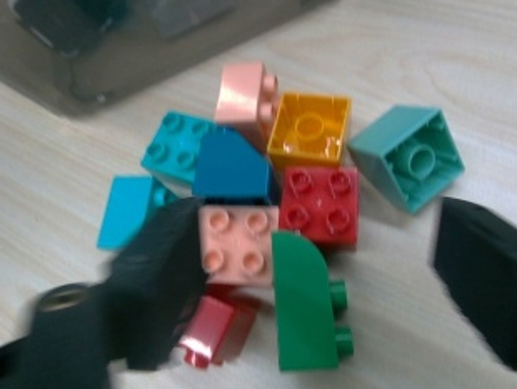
The actual distance between the pink brick at column 237, row 246 and the red brick at column 319, row 202 is close to 0.037 m.
Lengthwise, the green brick at column 307, row 303 comes in at around 0.042 m.
Width-wise, the green brick at column 307, row 303 comes in at 0.024 m.
Weighing the green brick at column 307, row 303 against the pink brick at column 237, row 246 for camera distance, the nearer is the green brick.
